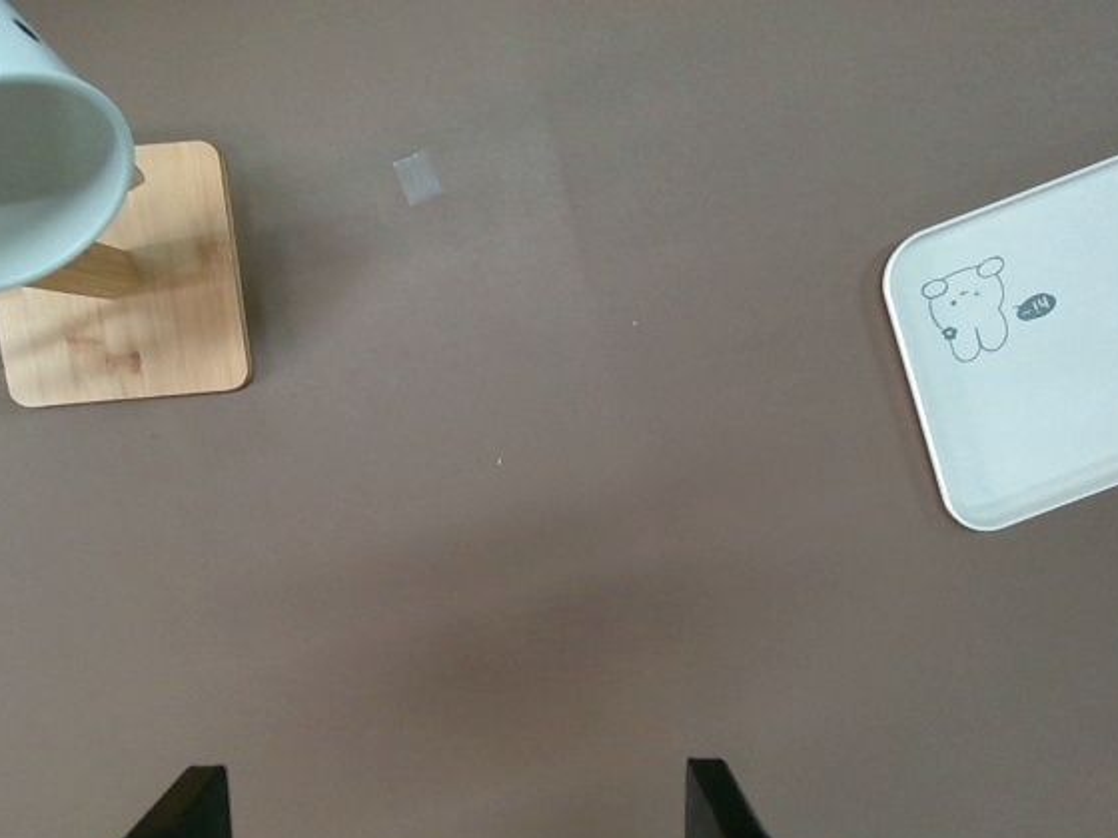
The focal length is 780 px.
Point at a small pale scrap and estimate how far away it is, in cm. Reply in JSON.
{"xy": [414, 170], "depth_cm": 50.5}
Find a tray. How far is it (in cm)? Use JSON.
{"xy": [1013, 298], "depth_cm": 53.0}
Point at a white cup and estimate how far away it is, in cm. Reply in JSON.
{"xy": [0, 160], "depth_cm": 23.9}
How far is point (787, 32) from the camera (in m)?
0.499
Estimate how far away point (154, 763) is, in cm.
56.7
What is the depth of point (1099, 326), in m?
0.535
